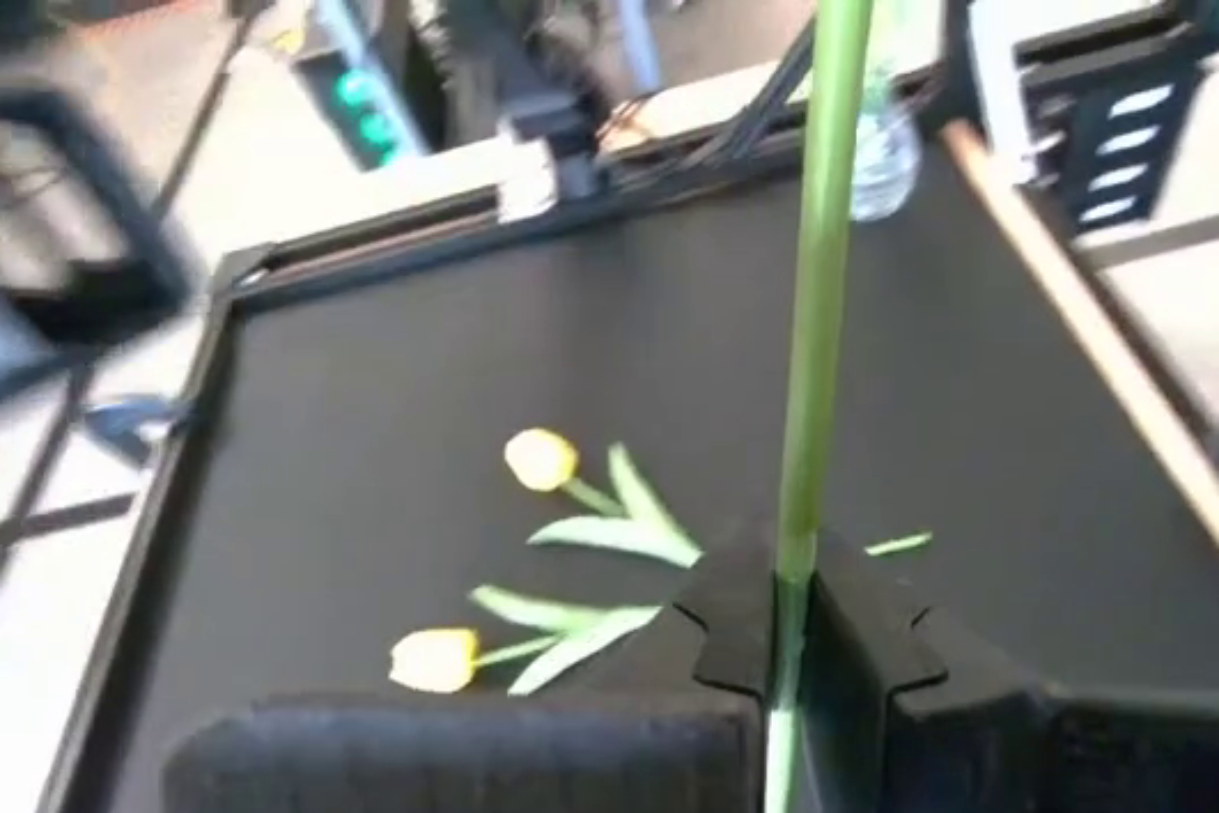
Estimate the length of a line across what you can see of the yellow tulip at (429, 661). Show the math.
Actual size ~ 4.8 cm
Edge pixels: (393, 661), (476, 661)
Size in the image = 476 - 393 = 83 px
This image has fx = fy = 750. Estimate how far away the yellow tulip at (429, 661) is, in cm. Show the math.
Depth = focal length * actual size / size in the image = 750 * 4.8 / 83 = 43.4 cm
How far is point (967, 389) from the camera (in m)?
0.51
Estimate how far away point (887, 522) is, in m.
0.47
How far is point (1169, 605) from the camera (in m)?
0.41
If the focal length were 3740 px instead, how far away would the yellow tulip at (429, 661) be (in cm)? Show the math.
Depth = focal length * actual size / size in the image = 3740 * 4.8 / 83 = 216.3 cm
